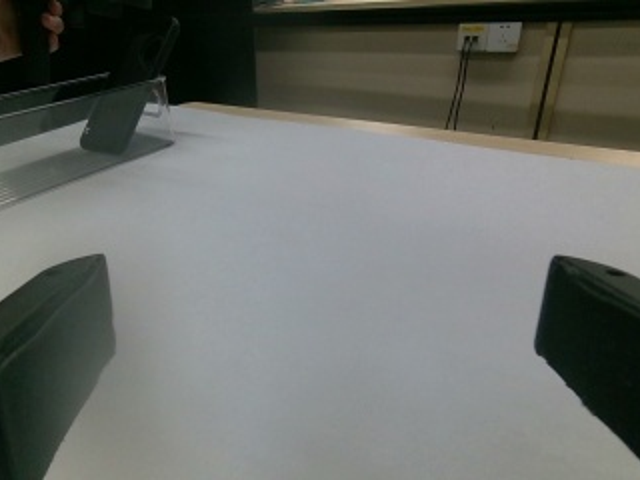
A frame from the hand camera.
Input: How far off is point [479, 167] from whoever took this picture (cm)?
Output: 39 cm
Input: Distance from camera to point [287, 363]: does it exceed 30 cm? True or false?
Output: False
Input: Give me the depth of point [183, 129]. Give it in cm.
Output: 53 cm
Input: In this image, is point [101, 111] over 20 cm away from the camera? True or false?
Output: True
